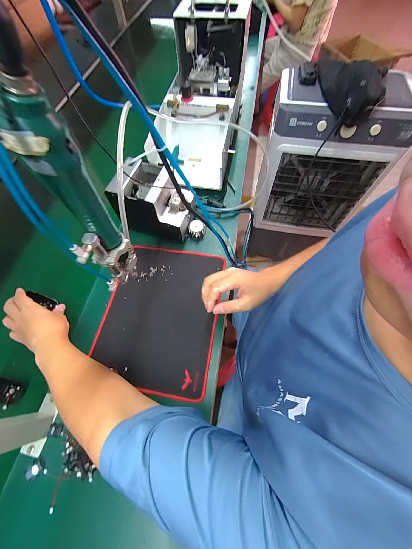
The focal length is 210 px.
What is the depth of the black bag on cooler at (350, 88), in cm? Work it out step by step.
Opposite edges: (319, 87), (386, 87)
True size ≈ 19.4 cm
Size in pixels = 386 − 319 = 67 px
Depth = focal length × true size ÷ size in pixels = 210 × 19.4 ÷ 67 = 60.8 cm
